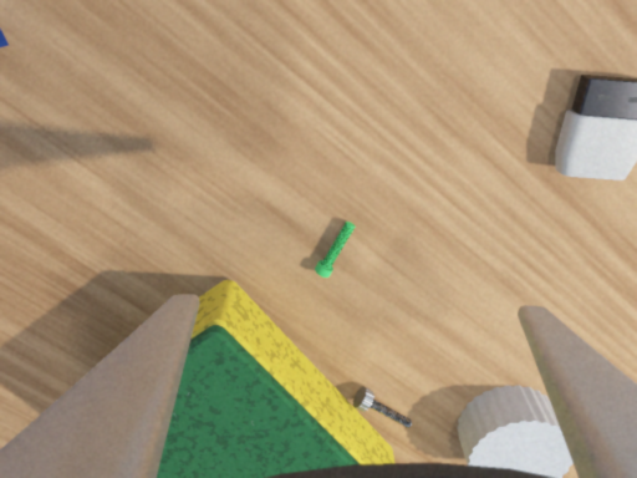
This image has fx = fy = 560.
I'm trying to tell which is farther from the camera, the cap seen at (514, 432) or the plug seen at (600, 130). Answer in a sentence. Answer: Comparing how far the cap seen at (514, 432) and the plug seen at (600, 130) are from the camera, the farther is the cap.
Tell me how far into the scene the bolt seen at (334, 252) sits, measured from the camera. Roughly is fine. Answer in a sentence. Answer: From the look of it, the bolt seen at (334, 252) is 0.20m from the camera.
Give the depth of the sponge seen at (258, 402) relative to the camera. Roughly is fine. Answer in a sentence. Answer: The estimated depth of the sponge seen at (258, 402) from the camera is 0.19m.
In this picture, how far from the camera is pixel (274, 420)? Roughly is fine. Answer in a sentence. Answer: The distance between the camera and pixel (274, 420) comes out to 0.20m.
What depth would a depth sensor at the camera report for pixel (579, 191)? Roughly is fine. Answer in a sentence. Answer: Measured from the camera, pixel (579, 191) is 0.20m away.
Estimate depth: pixel (278, 177). Roughly is fine. Answer in a sentence. Answer: The camera sees pixel (278, 177) at a depth of 0.19m.
